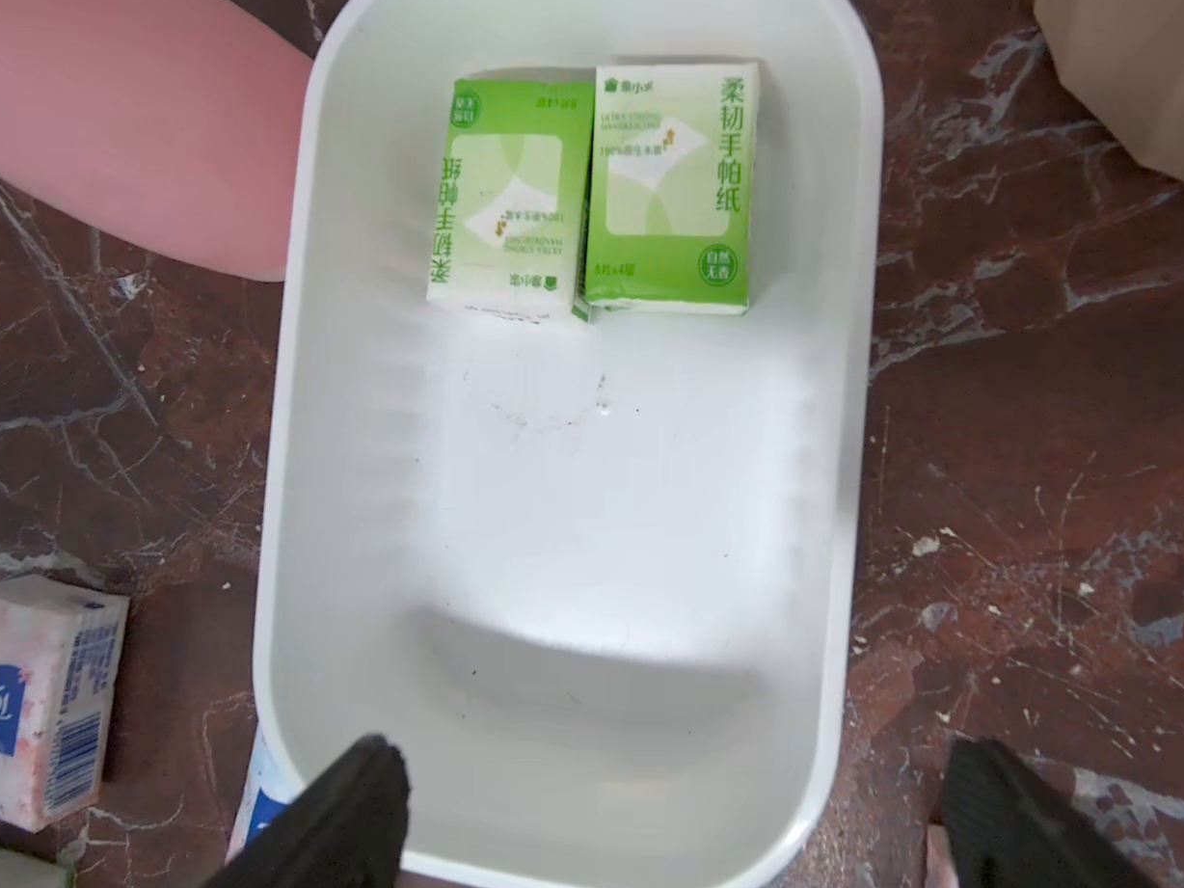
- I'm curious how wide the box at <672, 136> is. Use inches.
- Approximately 2.0 inches.
